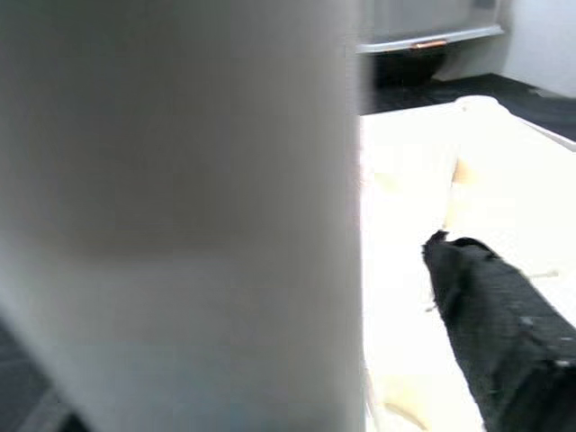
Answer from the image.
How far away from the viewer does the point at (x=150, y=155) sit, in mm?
41

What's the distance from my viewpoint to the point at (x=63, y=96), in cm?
3.8

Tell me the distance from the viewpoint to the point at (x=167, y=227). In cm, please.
4.5

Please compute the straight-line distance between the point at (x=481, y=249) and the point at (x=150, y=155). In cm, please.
7.7

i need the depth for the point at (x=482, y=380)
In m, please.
0.069

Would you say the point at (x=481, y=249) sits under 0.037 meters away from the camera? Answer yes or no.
No.

